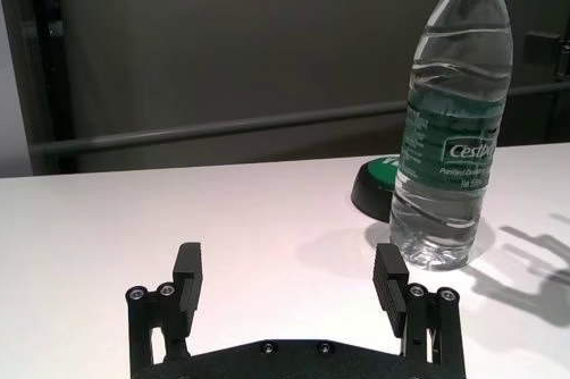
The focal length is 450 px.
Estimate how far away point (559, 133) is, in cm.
131.4
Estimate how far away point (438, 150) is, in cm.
28.7
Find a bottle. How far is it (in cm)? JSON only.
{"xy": [450, 125], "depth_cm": 27.9}
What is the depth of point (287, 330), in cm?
26.2
